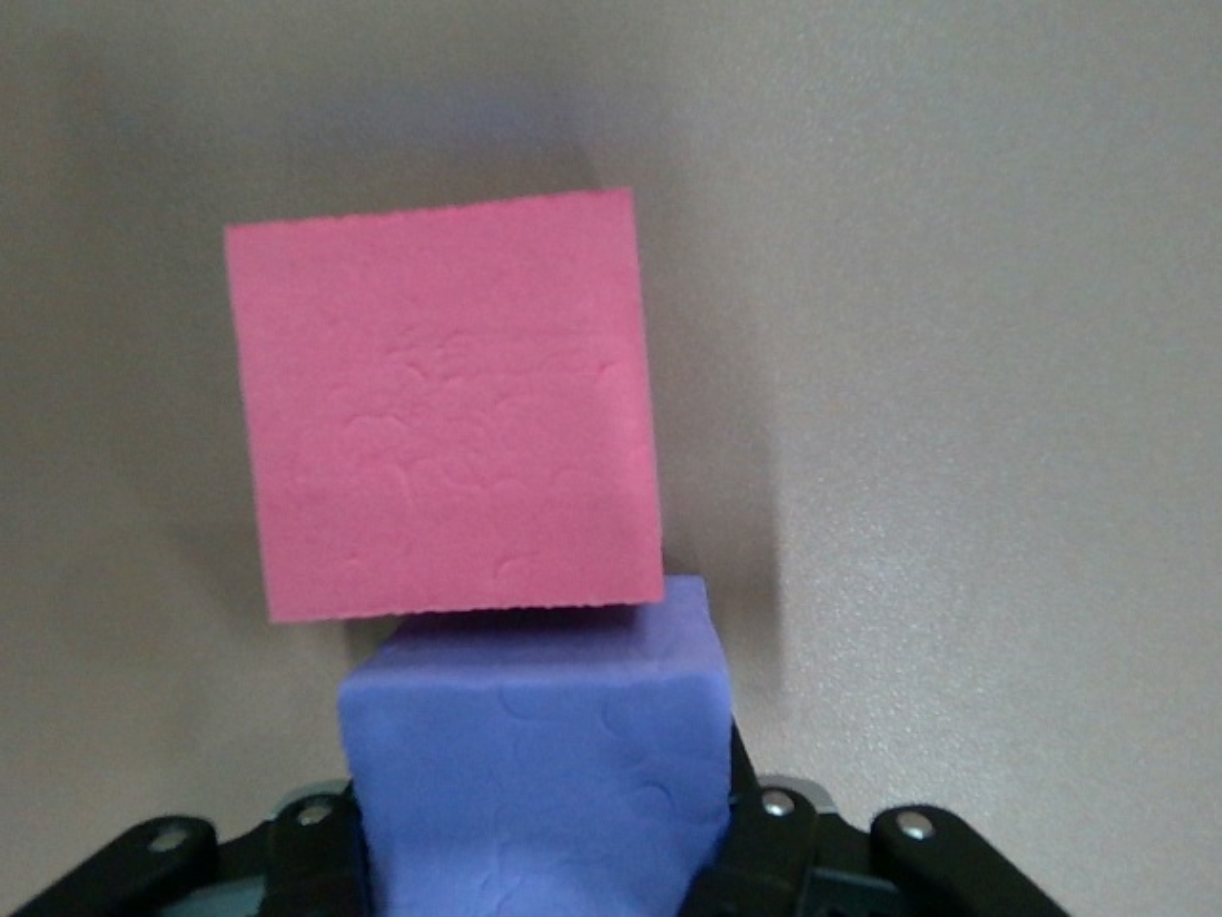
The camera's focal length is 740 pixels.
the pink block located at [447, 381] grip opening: 5.9 cm
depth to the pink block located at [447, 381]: 10.7 cm
